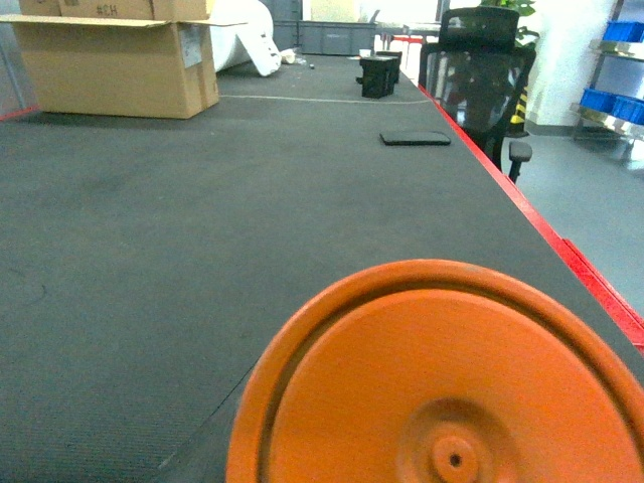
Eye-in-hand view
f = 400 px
- excess range of the surface at column 274, row 216 relative to the surface at column 122, row 244: 87 mm
- depth at the surface at column 258, row 184: 763 mm
- distant one of the surface at column 328, row 170, the surface at column 182, row 39: the surface at column 182, row 39
- measured depth of the surface at column 173, row 191: 727 mm
- the surface at column 203, row 181 depth value: 770 mm
- straight-line distance the surface at column 328, row 170 to the surface at column 173, row 191: 307 mm
- the surface at column 122, row 244–the surface at column 182, row 39 distance: 775 mm
